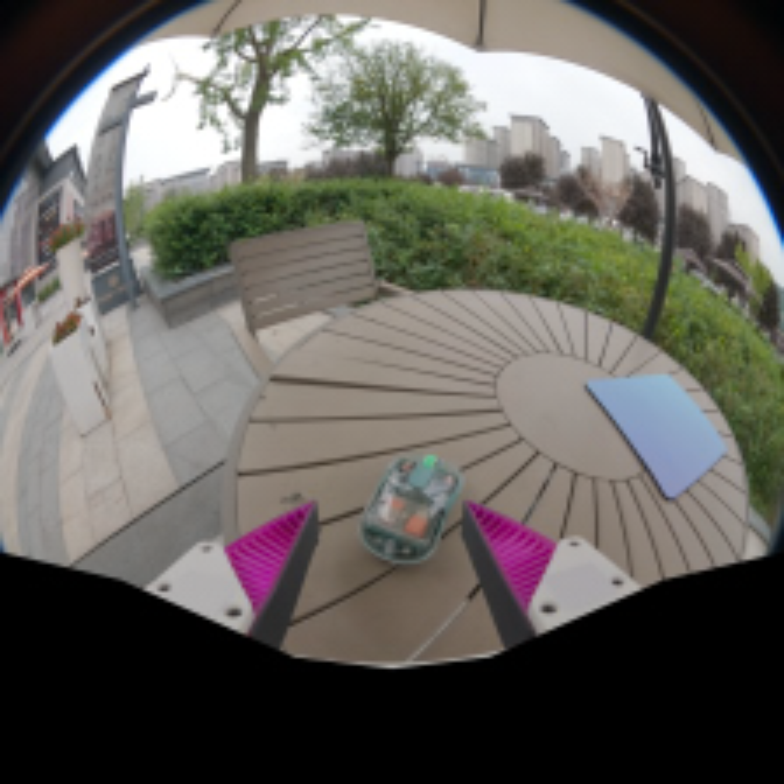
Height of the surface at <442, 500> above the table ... 16 millimeters
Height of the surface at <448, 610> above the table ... 0 millimeters
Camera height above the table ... 208 millimeters
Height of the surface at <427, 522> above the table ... 20 millimeters
